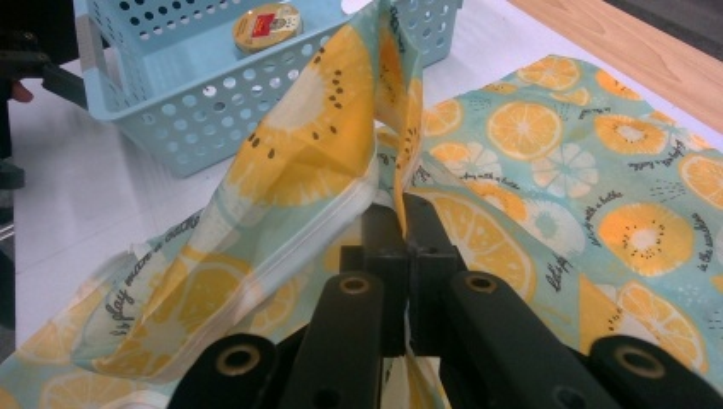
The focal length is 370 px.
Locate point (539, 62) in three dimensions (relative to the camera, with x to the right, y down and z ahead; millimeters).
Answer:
(153, -122, 316)

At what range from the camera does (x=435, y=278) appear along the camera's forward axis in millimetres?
78

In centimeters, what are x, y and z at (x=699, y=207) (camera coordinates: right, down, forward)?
(20.4, 0.2, 22.1)

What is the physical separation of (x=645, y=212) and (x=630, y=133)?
0.199ft

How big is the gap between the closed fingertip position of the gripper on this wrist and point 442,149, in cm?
18.9

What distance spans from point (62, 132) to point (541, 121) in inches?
16.89

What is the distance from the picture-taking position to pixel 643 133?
0.255m

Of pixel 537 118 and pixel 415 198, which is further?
pixel 537 118

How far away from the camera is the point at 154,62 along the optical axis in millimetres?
389

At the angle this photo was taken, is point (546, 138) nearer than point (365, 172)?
No

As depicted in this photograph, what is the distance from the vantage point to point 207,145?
28.6 cm

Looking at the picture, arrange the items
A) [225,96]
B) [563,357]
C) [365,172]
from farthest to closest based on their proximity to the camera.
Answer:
[225,96], [365,172], [563,357]

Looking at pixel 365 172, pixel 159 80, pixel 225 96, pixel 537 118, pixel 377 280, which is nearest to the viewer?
pixel 377 280

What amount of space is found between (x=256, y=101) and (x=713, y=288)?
0.308 meters

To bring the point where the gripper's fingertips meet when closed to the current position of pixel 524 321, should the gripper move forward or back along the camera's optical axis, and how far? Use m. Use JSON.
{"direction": "back", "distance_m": 0.051}

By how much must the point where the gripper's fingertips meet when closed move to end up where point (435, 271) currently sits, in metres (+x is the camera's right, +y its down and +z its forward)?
(0.007, 0.008, -0.034)

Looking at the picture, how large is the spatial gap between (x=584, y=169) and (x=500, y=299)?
23.2 centimetres

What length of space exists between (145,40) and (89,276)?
10.34 inches

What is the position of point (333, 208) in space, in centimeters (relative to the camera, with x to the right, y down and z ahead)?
(-0.7, 0.1, 10.1)

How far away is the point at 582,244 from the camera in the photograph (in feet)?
0.768

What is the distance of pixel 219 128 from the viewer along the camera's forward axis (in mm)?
279

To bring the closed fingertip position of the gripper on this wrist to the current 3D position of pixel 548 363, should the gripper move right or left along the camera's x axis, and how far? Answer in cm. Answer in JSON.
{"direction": "right", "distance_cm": 1.8}

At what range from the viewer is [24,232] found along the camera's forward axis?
11.66 inches

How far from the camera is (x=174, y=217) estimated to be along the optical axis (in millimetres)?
287

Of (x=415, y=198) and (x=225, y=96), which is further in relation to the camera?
(x=225, y=96)

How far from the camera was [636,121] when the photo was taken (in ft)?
0.861

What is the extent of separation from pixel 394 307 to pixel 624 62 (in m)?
0.382
